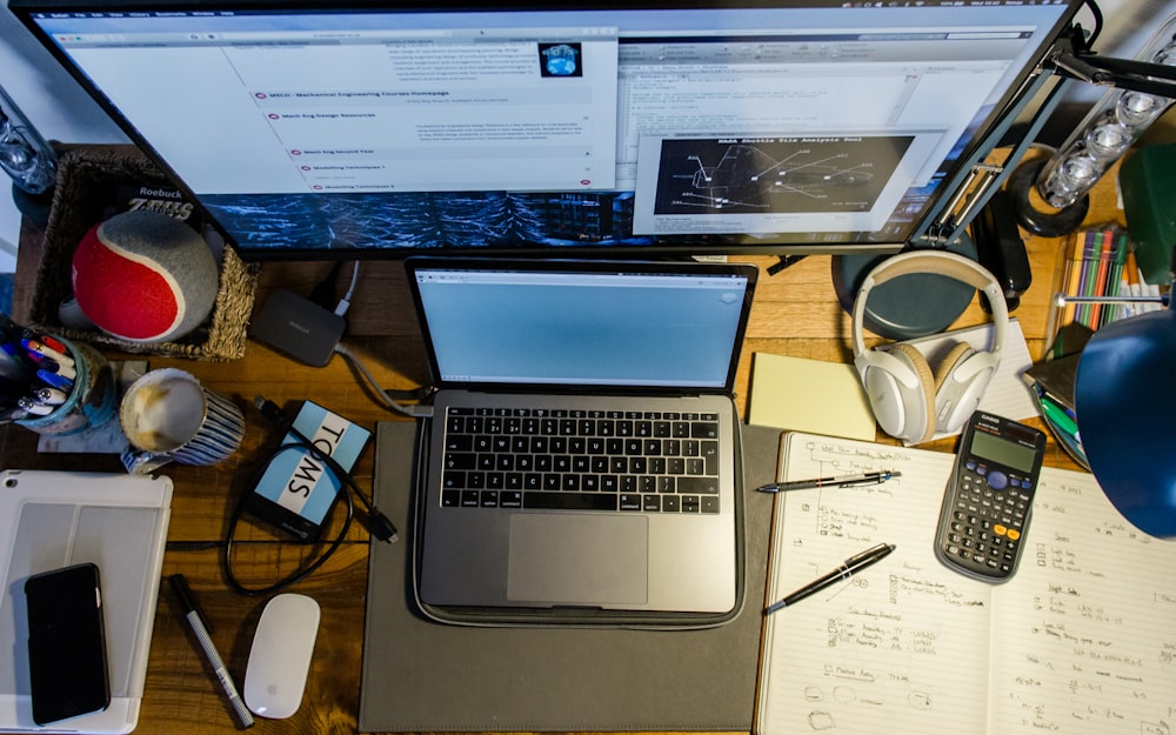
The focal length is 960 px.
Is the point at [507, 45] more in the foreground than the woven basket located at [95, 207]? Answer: yep
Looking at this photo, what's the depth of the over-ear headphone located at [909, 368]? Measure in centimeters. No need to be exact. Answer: Approximately 89 cm.
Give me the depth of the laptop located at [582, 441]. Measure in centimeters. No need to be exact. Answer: It's roughly 90 cm from the lens.
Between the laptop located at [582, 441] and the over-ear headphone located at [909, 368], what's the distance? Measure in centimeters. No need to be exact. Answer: The distance is about 31 cm.
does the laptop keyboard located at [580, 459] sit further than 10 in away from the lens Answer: yep
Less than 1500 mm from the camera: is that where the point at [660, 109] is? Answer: yep
